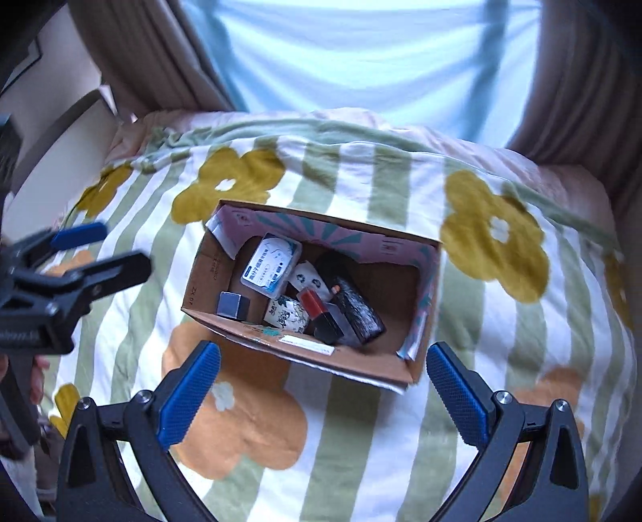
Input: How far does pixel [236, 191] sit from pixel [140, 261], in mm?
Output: 408 millimeters
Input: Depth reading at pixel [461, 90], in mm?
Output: 549 millimeters
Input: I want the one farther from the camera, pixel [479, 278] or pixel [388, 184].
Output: pixel [388, 184]
